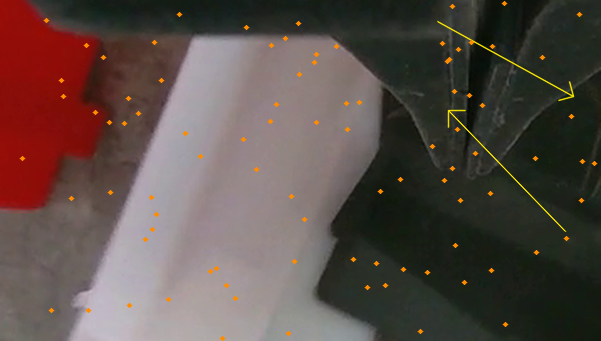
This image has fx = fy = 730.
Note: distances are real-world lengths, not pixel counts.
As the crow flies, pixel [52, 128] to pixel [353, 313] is 89 millimetres.
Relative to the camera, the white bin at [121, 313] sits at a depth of 127 millimetres.
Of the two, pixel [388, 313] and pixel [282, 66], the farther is pixel [388, 313].
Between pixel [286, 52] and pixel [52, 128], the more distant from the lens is pixel [52, 128].
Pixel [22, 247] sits 223 millimetres from the camera.
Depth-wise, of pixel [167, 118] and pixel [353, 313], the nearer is pixel [167, 118].
